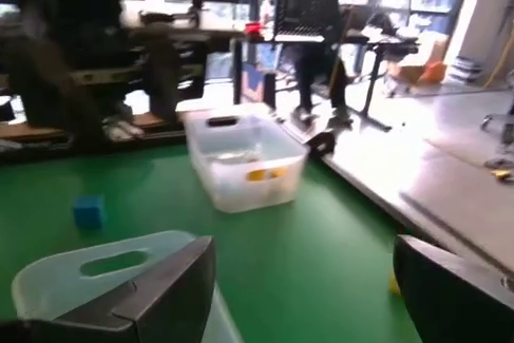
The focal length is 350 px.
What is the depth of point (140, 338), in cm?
6.0
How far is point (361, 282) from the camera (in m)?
0.396
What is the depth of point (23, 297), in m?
0.256
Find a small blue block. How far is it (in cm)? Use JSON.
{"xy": [88, 207], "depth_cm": 41.4}
